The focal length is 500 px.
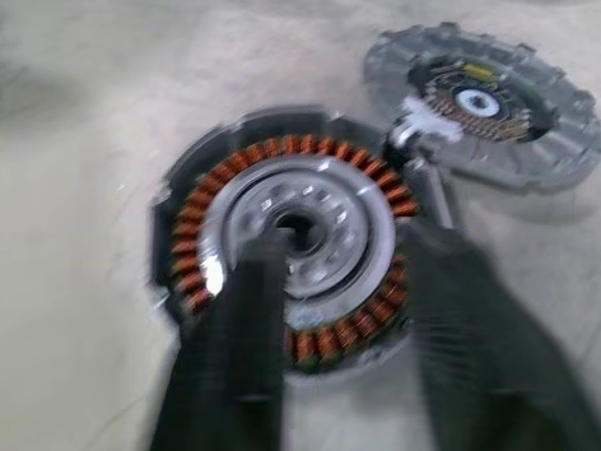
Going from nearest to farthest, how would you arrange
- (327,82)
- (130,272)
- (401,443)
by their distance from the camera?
(401,443), (130,272), (327,82)

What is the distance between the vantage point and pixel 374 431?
151 mm

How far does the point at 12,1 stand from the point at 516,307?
0.314 meters

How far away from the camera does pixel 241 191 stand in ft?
0.549

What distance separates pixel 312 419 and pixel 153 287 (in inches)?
2.47

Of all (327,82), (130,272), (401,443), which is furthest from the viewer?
(327,82)

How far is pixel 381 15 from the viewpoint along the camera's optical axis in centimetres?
23.7

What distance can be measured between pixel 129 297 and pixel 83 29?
0.157 meters

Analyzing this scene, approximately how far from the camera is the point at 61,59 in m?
0.246

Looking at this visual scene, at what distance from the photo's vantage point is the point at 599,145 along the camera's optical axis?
17.7cm

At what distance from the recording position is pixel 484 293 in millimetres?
73

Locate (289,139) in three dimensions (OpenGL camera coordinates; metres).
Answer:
(-0.004, 0.030, -0.176)

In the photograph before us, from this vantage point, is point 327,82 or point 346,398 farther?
point 327,82

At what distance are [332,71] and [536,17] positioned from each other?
99 mm

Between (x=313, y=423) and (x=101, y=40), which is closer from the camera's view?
(x=313, y=423)

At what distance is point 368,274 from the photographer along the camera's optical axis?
0.151m

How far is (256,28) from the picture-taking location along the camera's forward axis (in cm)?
24.2

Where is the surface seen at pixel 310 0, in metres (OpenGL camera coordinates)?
(0.005, 0.114, -0.248)

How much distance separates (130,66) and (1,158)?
7.1 centimetres

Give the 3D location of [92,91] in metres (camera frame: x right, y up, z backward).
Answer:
(-0.098, 0.063, -0.232)

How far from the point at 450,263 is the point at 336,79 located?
0.158 metres

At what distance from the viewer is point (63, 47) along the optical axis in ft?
0.820
